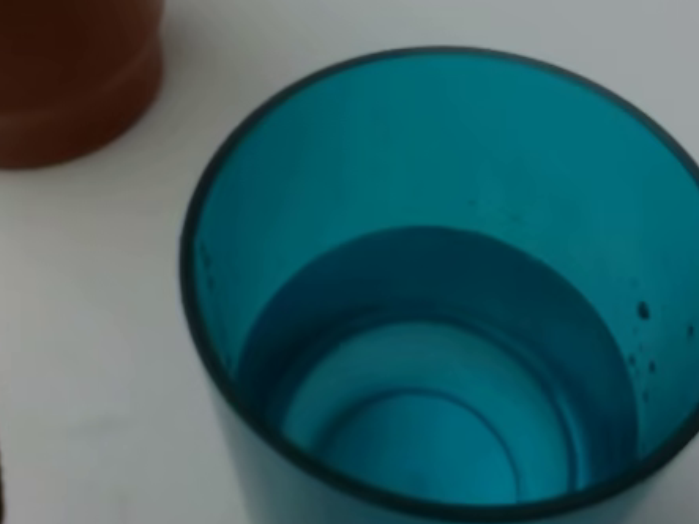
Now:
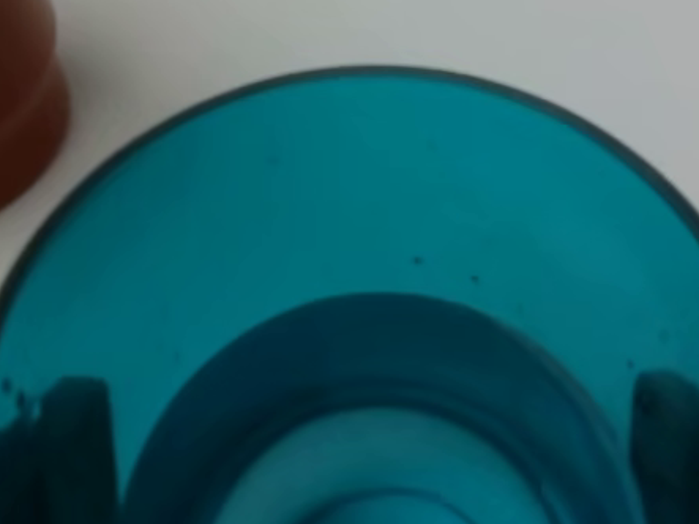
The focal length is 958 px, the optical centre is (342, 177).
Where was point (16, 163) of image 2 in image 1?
[119, 110]
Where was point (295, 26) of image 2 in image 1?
[361, 15]
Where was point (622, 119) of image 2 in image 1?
hidden
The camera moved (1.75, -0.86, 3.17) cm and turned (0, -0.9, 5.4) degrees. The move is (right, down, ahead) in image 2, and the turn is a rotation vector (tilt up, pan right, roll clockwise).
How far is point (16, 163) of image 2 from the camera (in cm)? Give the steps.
Same point in image 1: (119, 110)
Lens distortion: small
Without the rotation = (119, 110) rotated by (0, 0.9, -5.4) degrees = (129, 131)
Parallax in x = 129 - 16 = 113 px
Pixels from centre = 129 - 342 = -213 px
Depth = (focal length * move right - pixels from centre * move ahead) / parallax = (958 * 1.75 - (-213) * 3.17) / 113 = (1676.5 - (-675.21)) / 113 = 2351.71 / 113 = 20.8 cm
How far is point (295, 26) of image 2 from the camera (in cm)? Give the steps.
Same point in image 1: (361, 15)
Lens distortion: small
Without the rotation = (361, 15) rotated by (0, 0.9, -5.4) degrees = (361, 13)
Parallax in x = 361 - 295 = 66 px
Pixels from centre = 361 - 342 = 19 px
Depth = (focal length * move right - pixels from centre * move ahead) / parallax = (958 * 1.75 - 19 * 3.17) / 66 = (1676.5 - 60.23) / 66 = 1616.27 / 66 = 24.5 cm
